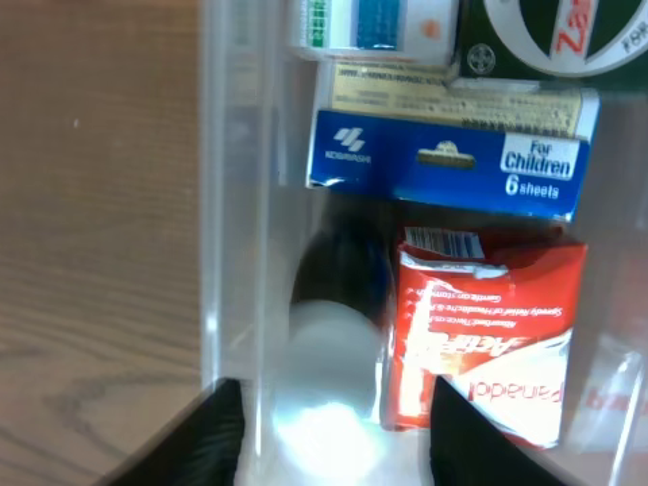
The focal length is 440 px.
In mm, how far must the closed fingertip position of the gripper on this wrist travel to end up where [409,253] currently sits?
83

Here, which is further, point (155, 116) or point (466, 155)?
point (155, 116)

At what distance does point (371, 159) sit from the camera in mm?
164

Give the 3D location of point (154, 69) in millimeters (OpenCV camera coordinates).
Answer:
(-78, -80, 202)

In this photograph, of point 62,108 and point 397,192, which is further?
point 62,108

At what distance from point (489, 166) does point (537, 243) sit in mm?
37

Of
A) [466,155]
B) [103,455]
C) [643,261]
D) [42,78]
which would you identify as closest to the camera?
[466,155]

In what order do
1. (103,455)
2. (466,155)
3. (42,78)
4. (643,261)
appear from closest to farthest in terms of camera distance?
(466,155)
(643,261)
(42,78)
(103,455)

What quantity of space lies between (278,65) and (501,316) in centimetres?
13.9

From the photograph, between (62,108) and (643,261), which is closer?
(643,261)

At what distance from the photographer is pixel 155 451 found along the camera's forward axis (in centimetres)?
6.3

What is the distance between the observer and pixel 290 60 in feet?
0.629

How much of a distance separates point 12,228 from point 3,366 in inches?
3.38

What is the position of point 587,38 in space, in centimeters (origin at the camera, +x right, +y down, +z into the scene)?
(7.6, -5.9, 12.5)

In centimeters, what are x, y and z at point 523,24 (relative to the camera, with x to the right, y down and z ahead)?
(5.7, -6.3, 12.5)

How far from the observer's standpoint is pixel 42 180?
0.224m

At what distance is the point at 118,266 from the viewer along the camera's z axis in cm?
22.8

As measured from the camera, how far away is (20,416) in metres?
0.261

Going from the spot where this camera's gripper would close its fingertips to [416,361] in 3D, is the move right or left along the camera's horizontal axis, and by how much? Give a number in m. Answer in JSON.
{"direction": "right", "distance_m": 0.036}

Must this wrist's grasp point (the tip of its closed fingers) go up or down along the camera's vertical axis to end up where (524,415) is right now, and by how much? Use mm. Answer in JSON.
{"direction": "down", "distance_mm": 34}

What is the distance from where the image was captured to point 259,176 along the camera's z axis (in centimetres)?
20.5

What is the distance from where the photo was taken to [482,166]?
0.520ft

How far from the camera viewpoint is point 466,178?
160mm

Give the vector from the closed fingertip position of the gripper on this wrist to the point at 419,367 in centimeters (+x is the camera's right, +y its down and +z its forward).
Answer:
(3.8, 1.5, 7.5)

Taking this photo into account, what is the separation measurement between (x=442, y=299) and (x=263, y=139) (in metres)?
0.106

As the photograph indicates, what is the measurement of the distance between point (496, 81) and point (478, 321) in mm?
84
